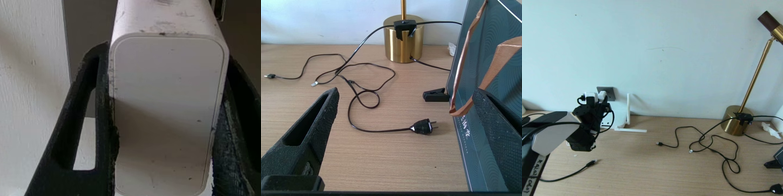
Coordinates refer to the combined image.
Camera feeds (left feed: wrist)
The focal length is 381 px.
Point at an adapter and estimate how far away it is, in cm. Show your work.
Location: (167, 91)
Endpoints: (110, 85), (223, 88)
Size in pixels = √((223 − 110)² + (88 − 85)²) = 113 px
Actual size ≈ 3.0 cm
Depth = focal length × actual size / size in pixels = 381 × 3.0 / 113 = 10.1 cm
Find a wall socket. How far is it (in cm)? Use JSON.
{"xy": [254, 3], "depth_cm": 13.2}
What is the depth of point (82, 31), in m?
0.15
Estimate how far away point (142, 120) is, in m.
0.11
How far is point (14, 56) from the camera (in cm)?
17.0
